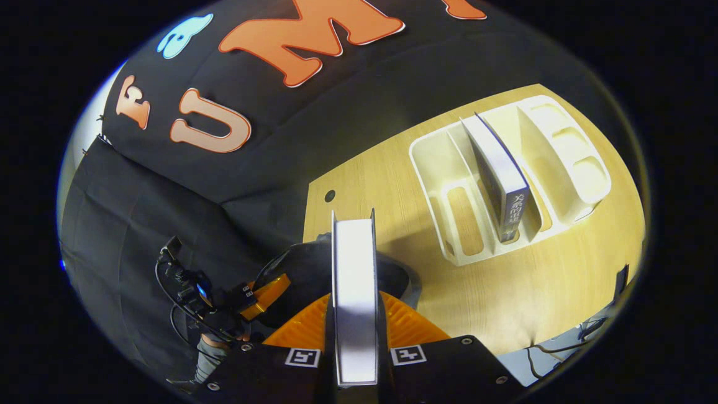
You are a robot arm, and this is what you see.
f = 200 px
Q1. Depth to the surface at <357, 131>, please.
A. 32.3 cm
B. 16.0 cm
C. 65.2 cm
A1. C

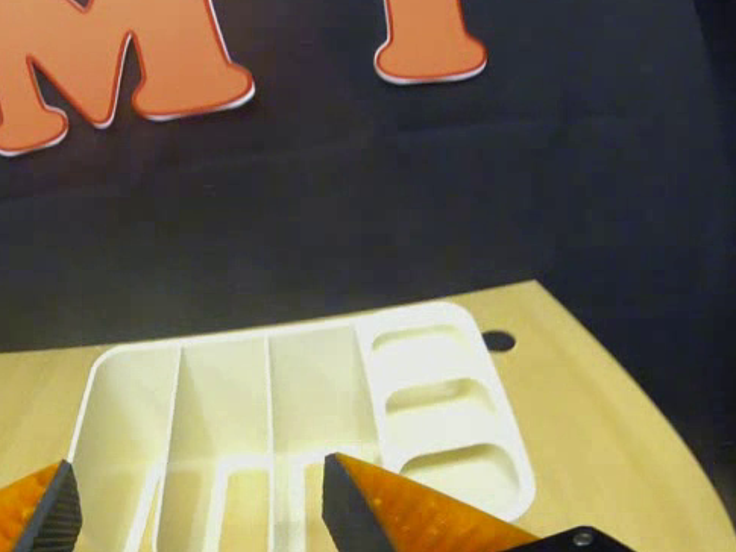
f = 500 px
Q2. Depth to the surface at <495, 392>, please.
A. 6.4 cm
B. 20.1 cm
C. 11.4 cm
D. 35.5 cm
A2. D

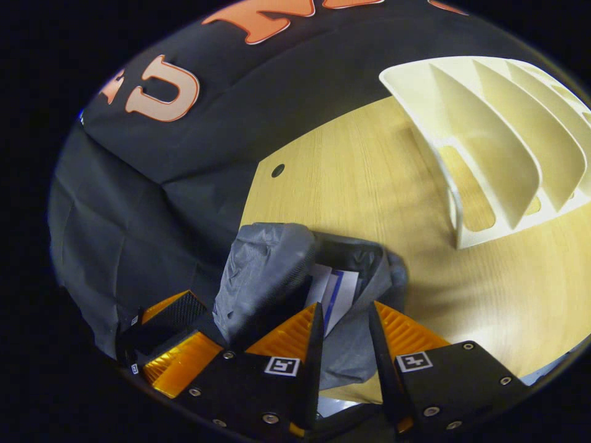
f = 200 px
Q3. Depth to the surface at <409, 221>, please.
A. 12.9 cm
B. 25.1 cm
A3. B

